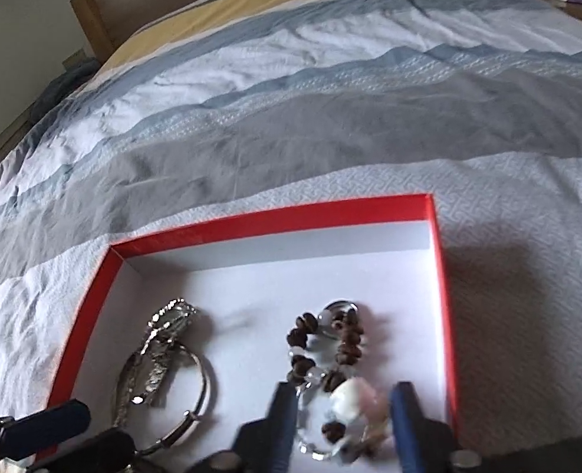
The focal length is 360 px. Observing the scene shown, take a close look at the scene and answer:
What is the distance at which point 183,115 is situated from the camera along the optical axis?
455 mm

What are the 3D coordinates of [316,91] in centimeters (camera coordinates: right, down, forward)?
(2.4, -15.9, 37.4)

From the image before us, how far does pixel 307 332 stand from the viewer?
0.548 ft

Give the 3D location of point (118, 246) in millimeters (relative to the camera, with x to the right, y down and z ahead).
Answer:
(-118, 2, 228)

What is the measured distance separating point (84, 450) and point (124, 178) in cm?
32.1

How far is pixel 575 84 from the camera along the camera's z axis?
27.0 centimetres

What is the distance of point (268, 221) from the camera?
191mm

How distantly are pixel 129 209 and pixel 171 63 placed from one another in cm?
67.0

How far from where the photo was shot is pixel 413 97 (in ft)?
1.007

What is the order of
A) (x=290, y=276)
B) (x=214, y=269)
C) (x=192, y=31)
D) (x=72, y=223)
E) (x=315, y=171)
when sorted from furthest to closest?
(x=192, y=31) → (x=72, y=223) → (x=315, y=171) → (x=214, y=269) → (x=290, y=276)

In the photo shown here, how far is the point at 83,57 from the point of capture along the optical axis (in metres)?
1.601

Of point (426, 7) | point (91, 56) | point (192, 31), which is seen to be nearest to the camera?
point (426, 7)

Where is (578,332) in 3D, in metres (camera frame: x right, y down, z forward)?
(0.129, 0.039, 0.121)

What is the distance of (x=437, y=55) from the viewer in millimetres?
374

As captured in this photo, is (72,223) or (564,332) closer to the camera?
(564,332)

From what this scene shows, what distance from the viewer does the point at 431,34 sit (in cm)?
45.1

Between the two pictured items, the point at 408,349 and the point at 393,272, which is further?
the point at 393,272

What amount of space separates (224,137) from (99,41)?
1755 millimetres

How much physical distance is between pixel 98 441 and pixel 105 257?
0.134m

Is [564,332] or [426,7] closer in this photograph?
[564,332]

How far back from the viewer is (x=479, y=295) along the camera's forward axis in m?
0.154

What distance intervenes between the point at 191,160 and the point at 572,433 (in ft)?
1.184

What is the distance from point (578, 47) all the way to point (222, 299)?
580mm
